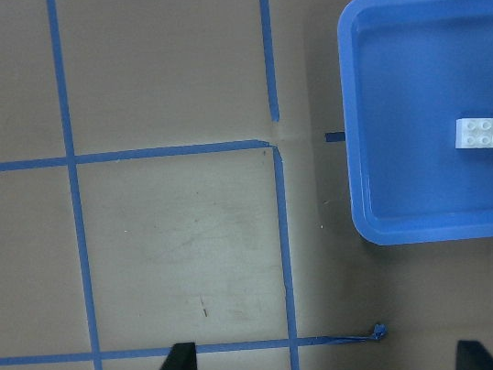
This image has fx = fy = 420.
Determine the axial distance between the fingertips and the blue tray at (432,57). In centimeters, please. -> Approx. 33.6 cm.
Relative to the gripper's current aim, how far over and up or down is the blue tray? In centimeters, please. -> Right 13.8 cm, then up 17.3 cm.
